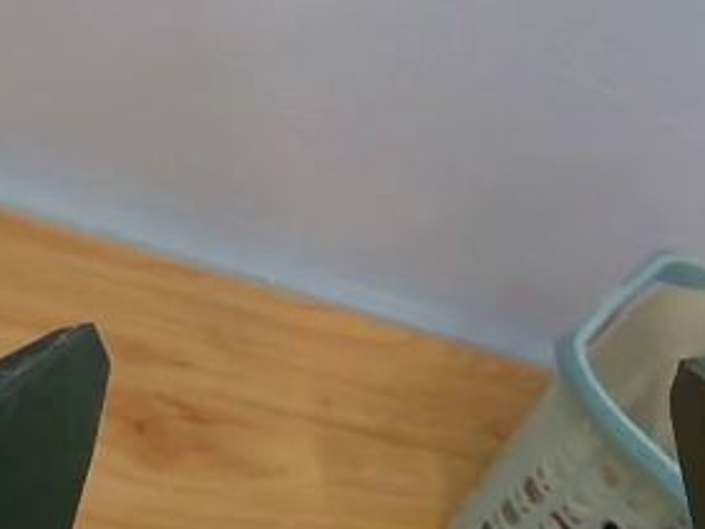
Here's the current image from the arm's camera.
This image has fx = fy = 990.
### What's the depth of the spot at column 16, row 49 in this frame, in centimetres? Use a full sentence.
The spot at column 16, row 49 lies at roughly 60.2 centimetres from the camera.

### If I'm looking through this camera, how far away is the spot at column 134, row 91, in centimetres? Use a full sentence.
The estimated depth of the spot at column 134, row 91 from the camera is 63.5 centimetres.

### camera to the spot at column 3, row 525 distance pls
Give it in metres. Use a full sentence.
In camera coordinates, the spot at column 3, row 525 has a depth of 0.116 metres.

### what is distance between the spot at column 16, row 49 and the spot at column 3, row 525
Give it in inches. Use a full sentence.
In the real scene, the spot at column 16, row 49 and the spot at column 3, row 525 are separated by 21.2 inches, point to point.

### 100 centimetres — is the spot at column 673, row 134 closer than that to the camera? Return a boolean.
True

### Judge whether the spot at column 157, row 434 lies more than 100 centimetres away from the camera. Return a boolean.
False

